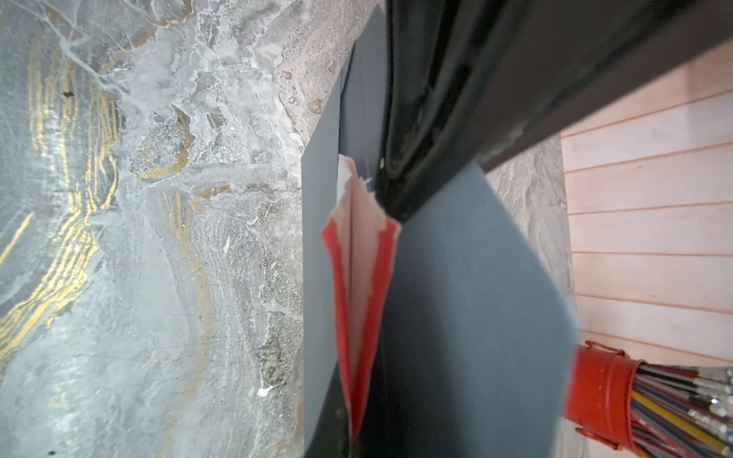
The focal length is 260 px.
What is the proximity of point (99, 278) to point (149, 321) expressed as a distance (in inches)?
1.49

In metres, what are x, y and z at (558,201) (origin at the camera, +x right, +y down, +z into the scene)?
(0.384, -0.042, 0.475)

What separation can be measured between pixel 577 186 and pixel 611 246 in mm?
113

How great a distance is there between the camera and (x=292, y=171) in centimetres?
22.4

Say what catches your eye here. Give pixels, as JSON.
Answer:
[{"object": "red sheet", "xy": [357, 277]}]

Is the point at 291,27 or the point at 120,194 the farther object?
the point at 291,27

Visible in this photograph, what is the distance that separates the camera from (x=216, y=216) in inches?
7.58

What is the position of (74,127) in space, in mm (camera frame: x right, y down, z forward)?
(-171, -57, 157)

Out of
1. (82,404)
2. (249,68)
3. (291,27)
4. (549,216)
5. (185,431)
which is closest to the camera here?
(82,404)

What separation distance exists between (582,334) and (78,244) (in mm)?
731

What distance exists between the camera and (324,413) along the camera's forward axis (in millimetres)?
68

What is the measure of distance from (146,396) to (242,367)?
59 mm

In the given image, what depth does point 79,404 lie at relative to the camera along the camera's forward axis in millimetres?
152

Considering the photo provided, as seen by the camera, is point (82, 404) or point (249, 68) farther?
point (249, 68)

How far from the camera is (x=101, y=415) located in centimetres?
15.6

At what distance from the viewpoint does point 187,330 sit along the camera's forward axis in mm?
180

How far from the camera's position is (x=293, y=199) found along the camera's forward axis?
0.733 ft

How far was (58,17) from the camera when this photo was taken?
0.16 m
